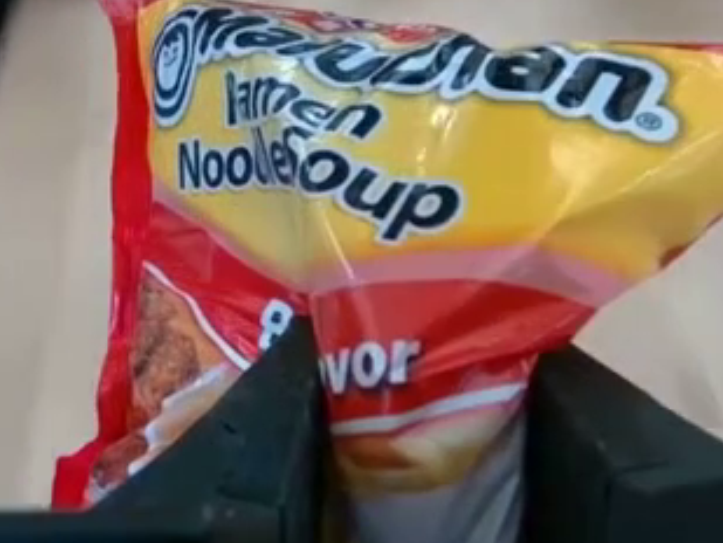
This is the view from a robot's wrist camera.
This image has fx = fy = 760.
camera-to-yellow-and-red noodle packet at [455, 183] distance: 3.2 in
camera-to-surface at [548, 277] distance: 3.1 in
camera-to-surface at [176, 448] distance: 2.7 in
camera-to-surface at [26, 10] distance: 13.4 in
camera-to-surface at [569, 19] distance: 12.3 in
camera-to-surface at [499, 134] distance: 3.3 in
